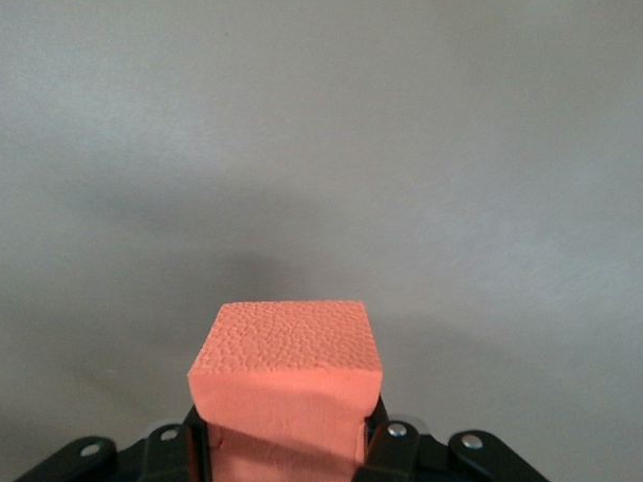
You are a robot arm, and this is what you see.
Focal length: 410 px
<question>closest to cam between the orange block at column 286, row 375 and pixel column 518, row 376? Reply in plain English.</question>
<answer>Closer: the orange block at column 286, row 375</answer>
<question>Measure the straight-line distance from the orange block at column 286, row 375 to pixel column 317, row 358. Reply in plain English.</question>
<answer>Looks like 1.2 centimetres.</answer>
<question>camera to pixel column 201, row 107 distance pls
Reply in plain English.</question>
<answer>It's 25.8 centimetres away.</answer>
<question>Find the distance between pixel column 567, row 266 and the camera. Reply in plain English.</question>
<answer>Somewhere near 25.7 centimetres.</answer>
